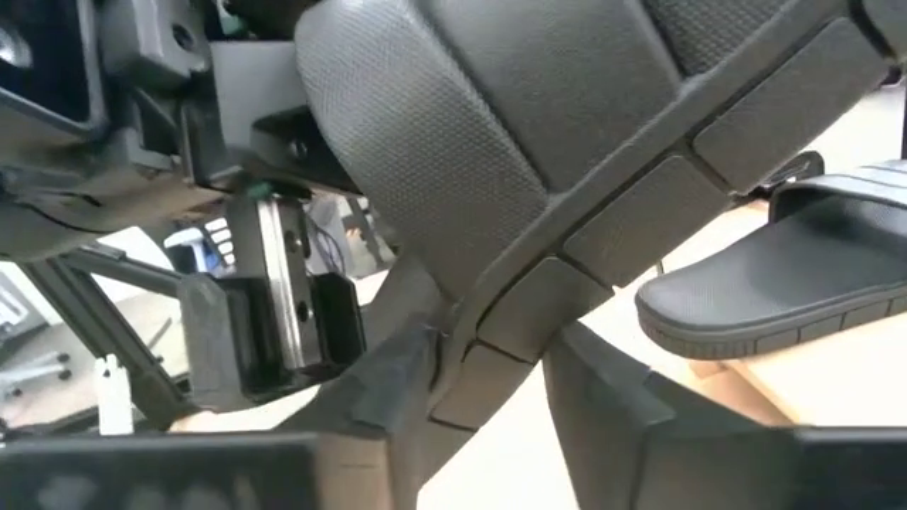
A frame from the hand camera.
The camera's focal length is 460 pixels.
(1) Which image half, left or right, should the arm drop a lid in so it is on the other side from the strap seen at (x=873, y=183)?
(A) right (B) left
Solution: B
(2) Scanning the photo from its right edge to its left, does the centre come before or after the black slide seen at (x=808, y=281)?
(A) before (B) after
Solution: B
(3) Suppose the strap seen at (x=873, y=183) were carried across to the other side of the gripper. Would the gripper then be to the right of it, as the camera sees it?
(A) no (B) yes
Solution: B
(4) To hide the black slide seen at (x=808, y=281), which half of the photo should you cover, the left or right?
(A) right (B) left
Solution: A
